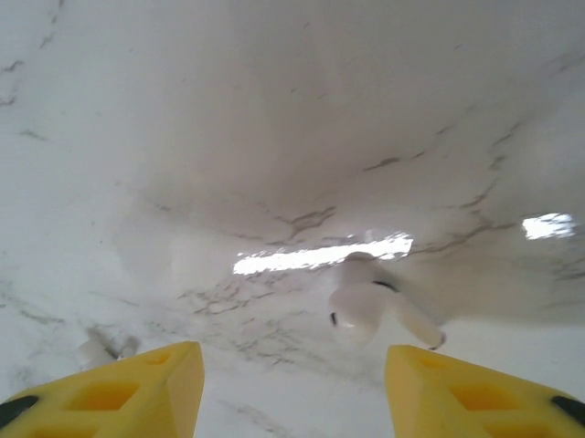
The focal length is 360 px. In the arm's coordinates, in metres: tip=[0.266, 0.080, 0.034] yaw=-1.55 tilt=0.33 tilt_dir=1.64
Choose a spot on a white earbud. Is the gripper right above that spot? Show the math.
White earbud: at (366, 306)
Where the gripper would land: (320, 301)
Gap right in the image ≈ 0.014 m
Gap up in the image ≈ 0.008 m
Image right, in the arm's axes = (cos(yaw), sin(yaw)) = (cos(-1.55), sin(-1.55)) = (0.021, -1.000)
Image up, in the arm's axes = (-sin(yaw), cos(yaw)) = (1.000, 0.021)
Move = gap right × image right + gap up × image up = 0.014 × (0.021, -1.000) + 0.008 × (1.000, 0.021) = (0.008, -0.014) m
Target = tip + move = (0.266, 0.080) + (0.008, -0.014) = (0.274, 0.066) m
Distance to move = √(0.008² + (-0.014)²) = 0.016 m
Lined up (within 0.02 m)? 0.016 < 0.02, so yes
